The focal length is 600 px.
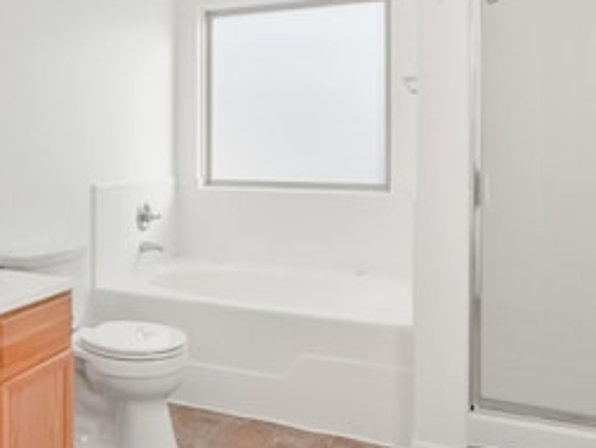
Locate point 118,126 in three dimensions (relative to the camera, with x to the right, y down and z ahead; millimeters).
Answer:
(-1000, -538, 3188)

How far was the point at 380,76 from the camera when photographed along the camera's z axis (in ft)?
12.5

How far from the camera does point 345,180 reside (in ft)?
13.0

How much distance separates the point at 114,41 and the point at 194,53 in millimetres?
883

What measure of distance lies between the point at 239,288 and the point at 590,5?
2252mm

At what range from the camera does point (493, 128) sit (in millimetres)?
2853

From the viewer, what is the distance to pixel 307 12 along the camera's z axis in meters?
3.87

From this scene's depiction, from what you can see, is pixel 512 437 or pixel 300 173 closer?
pixel 512 437

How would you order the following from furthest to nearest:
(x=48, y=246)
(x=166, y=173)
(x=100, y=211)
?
(x=166, y=173) → (x=100, y=211) → (x=48, y=246)

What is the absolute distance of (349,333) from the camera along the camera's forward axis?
2854mm

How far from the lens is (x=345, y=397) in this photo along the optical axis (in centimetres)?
288

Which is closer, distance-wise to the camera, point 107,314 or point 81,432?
point 81,432

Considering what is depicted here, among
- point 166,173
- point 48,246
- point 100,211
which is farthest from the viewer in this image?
point 166,173

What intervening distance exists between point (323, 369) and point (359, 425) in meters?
0.26

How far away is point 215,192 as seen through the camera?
397 cm

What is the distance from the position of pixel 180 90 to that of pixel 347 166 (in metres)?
1.19

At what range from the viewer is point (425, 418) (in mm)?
2736

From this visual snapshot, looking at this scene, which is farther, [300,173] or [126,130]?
[300,173]

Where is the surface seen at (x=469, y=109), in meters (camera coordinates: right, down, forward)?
(0.67, -0.50, 2.73)

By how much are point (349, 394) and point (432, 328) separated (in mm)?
486

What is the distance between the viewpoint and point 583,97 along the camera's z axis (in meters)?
2.81

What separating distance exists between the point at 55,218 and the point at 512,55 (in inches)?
83.1

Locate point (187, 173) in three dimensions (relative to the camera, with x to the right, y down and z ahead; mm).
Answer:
(-766, -343, 4008)
